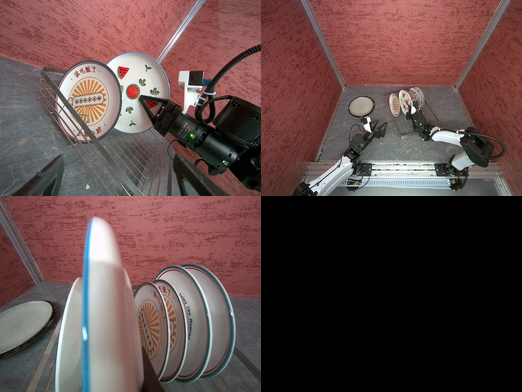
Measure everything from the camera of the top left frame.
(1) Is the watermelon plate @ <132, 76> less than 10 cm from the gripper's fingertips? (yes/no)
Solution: No.
